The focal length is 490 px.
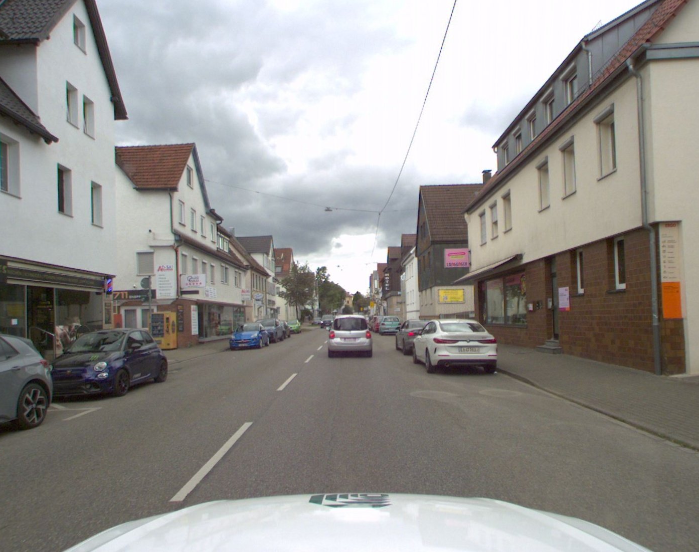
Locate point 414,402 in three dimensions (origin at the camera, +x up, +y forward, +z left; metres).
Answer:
(-2.21, 8.43, -1.15)

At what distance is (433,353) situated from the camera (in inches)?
488

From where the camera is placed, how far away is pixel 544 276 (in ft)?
53.9

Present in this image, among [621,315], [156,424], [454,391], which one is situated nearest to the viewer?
[156,424]

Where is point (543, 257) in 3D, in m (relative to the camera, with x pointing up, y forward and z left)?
(0.57, 16.50, -6.53)

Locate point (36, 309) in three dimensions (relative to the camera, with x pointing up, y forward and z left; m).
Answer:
(-1.19, 17.21, 11.19)

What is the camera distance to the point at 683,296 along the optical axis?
1028 centimetres

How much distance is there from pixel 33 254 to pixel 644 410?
15.4 meters

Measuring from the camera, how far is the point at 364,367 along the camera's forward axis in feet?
47.0

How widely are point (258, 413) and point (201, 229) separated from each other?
25435mm

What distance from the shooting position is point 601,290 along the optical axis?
502 inches

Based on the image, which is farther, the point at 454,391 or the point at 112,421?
the point at 454,391

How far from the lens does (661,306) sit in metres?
10.3

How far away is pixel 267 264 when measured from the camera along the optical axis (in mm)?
55564

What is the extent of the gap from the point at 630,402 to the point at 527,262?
34.7 ft

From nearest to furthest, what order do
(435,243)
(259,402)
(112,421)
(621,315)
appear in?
1. (112,421)
2. (259,402)
3. (621,315)
4. (435,243)

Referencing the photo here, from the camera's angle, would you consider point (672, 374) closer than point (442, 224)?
Yes

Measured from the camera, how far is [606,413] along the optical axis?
24.4 feet

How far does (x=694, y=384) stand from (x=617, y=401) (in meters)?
1.97

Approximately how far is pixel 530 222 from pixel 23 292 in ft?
53.1

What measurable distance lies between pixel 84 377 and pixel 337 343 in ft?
29.2

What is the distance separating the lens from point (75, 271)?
16.2 metres

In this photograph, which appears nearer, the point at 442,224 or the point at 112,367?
the point at 112,367
